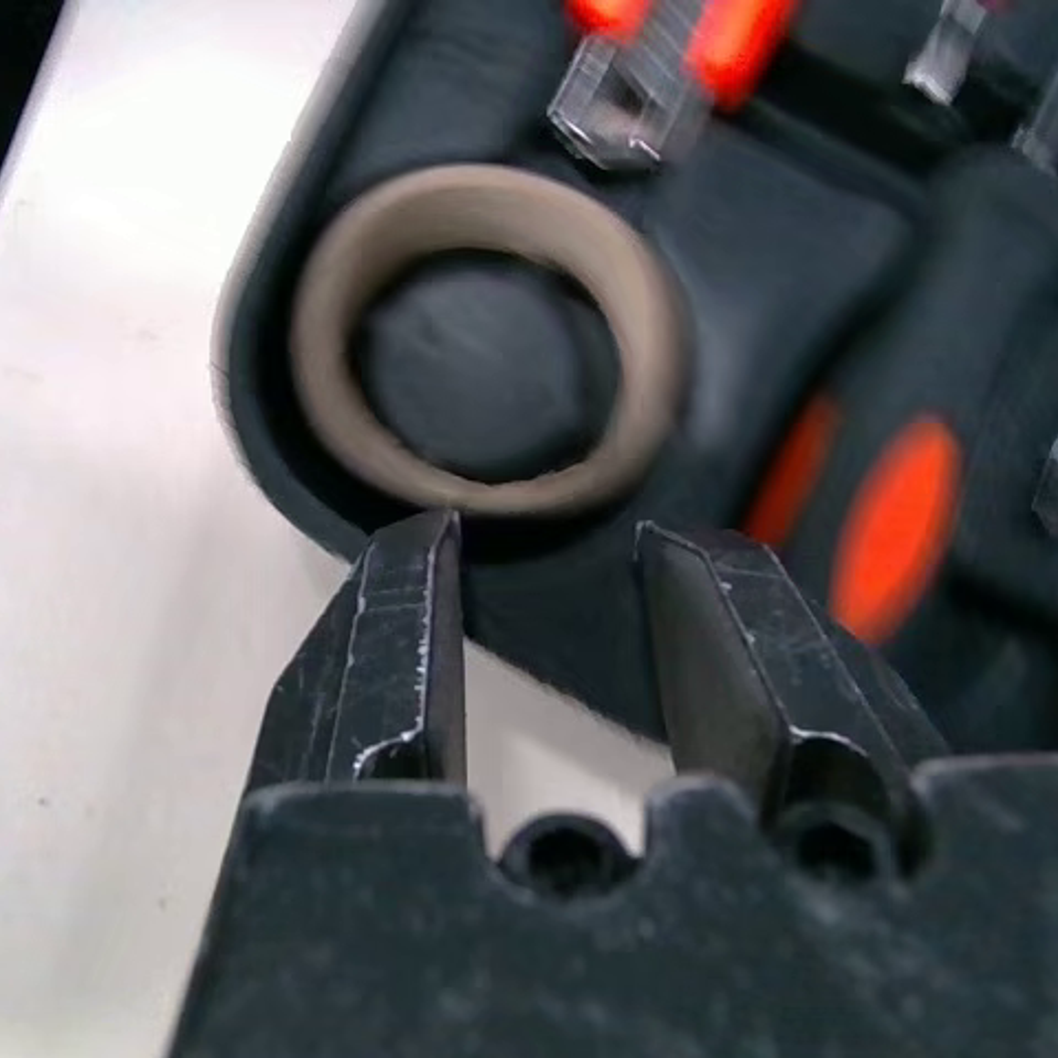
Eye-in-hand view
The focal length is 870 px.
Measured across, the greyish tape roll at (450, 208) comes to 4.9 centimetres.
